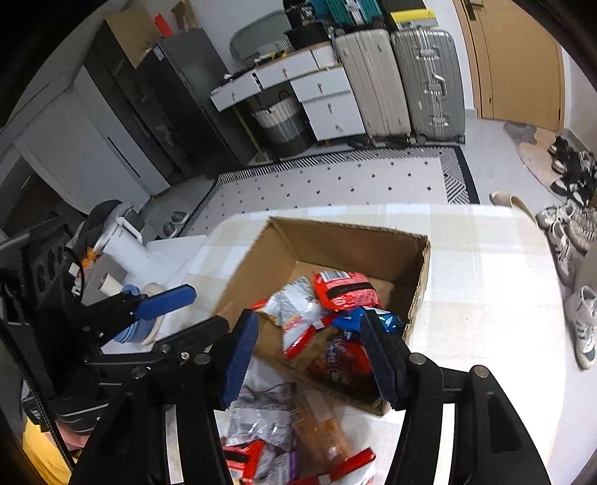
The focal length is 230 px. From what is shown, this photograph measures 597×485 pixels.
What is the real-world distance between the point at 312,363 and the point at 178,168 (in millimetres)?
2848

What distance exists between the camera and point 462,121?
112.8 centimetres

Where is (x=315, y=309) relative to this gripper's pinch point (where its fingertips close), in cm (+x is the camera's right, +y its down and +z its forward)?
(0.7, 2.5, 13.9)

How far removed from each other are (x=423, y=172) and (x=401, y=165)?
0.162m

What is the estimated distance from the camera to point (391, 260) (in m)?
0.258

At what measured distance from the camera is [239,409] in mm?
245

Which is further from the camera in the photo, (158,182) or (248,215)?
(158,182)

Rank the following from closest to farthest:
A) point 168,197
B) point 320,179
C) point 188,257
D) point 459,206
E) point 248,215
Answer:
point 459,206, point 248,215, point 188,257, point 320,179, point 168,197

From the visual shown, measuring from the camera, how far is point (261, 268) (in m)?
0.312

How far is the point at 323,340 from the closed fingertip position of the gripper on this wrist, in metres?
0.169

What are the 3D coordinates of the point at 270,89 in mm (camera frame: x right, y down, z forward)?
(-301, -1320, 1424)

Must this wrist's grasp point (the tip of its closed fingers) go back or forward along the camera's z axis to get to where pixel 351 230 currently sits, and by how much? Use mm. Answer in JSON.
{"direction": "forward", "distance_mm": 126}

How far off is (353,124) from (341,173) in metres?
0.451

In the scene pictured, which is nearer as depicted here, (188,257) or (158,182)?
(188,257)

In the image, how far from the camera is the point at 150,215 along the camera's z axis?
2502 mm

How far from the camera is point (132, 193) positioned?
102.09 inches

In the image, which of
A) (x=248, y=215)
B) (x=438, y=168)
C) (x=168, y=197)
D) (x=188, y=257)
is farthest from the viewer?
(x=168, y=197)

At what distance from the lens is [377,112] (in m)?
1.346

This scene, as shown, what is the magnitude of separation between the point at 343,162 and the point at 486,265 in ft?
4.790

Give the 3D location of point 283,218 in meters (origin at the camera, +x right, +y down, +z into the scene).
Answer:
(-0.033, -0.052, 0.304)

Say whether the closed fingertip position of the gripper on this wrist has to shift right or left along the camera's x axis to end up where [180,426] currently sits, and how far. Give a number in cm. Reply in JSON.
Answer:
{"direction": "left", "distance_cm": 3.8}

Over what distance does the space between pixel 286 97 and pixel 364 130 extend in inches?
26.68

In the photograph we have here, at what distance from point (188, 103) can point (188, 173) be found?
1.057 meters

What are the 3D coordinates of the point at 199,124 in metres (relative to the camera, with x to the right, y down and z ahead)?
(-0.961, -1.165, 1.593)

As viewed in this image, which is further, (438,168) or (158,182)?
(158,182)

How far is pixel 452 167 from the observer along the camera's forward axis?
1.151m

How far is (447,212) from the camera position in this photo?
1.119ft
